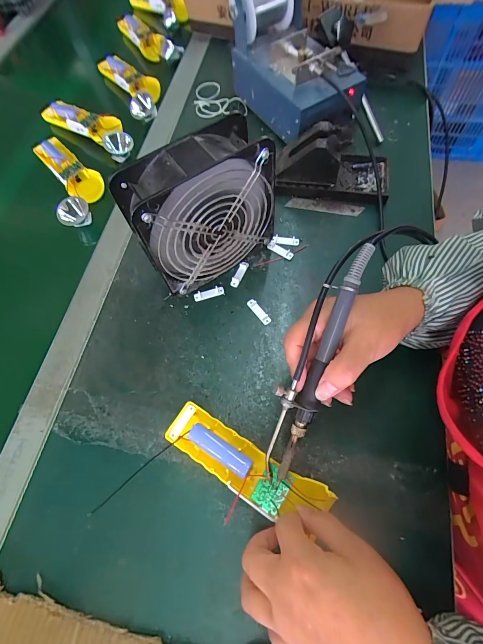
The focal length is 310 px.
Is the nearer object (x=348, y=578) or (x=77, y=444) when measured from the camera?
(x=348, y=578)

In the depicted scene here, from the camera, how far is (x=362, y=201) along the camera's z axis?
427 millimetres

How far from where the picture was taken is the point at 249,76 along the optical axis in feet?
1.578

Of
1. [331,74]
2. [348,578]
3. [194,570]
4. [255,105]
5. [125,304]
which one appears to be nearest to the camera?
[348,578]

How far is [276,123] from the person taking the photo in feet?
1.640

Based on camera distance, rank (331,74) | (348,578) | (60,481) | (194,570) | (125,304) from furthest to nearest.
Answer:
(331,74) → (125,304) → (60,481) → (194,570) → (348,578)

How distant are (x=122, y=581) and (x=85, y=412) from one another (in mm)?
159

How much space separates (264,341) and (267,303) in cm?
4.9

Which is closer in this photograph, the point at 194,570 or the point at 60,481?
the point at 194,570

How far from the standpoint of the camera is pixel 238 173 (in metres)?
0.283

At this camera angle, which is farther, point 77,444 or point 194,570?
point 77,444

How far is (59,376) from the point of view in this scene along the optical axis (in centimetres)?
35.4

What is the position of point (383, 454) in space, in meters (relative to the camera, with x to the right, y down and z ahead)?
(0.138, 0.129, 0.304)

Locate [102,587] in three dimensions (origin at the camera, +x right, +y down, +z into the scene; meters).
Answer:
(-0.121, 0.232, 0.274)

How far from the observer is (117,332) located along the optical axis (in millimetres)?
371

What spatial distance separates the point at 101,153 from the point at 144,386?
45.1 centimetres

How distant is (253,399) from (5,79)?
110.8cm

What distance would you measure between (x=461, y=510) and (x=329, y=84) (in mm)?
513

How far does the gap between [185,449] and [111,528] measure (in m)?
0.099

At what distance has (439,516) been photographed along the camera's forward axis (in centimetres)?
28.0

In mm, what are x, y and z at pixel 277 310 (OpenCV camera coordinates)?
(43, -14, 373)

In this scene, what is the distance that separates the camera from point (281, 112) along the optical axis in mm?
474

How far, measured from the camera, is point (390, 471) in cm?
29.7
